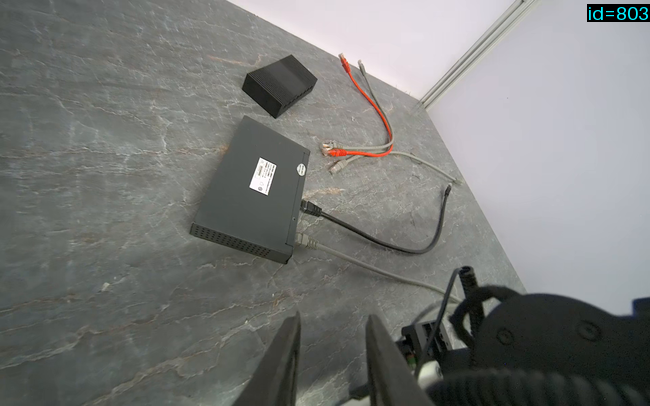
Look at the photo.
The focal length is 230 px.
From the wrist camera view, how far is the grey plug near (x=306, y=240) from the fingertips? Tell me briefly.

18.0cm away.

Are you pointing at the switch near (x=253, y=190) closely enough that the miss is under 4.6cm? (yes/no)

No.

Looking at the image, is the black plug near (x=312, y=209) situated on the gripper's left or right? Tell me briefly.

My answer: left.

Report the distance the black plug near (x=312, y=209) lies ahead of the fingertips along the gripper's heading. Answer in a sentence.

I'd say 20.3cm.

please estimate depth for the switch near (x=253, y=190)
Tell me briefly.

Estimated at 25.7cm.

